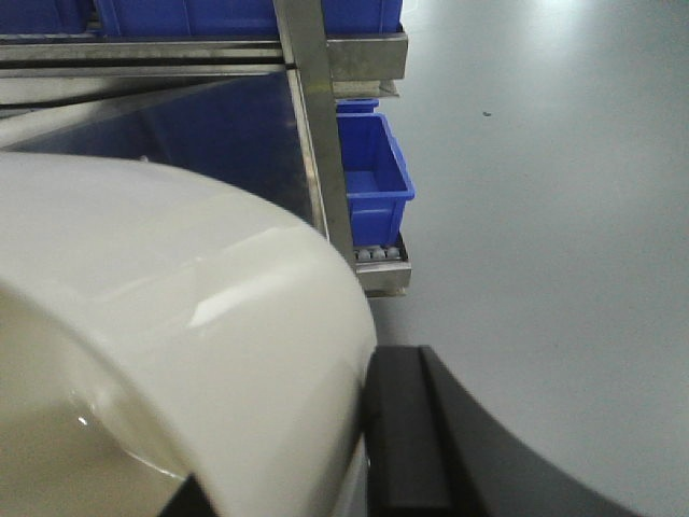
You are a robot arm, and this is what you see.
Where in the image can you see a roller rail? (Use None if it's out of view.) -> (379, 262)
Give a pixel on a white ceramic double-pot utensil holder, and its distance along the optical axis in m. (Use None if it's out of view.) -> None
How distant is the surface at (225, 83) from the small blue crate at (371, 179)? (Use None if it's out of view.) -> 0.77 m.
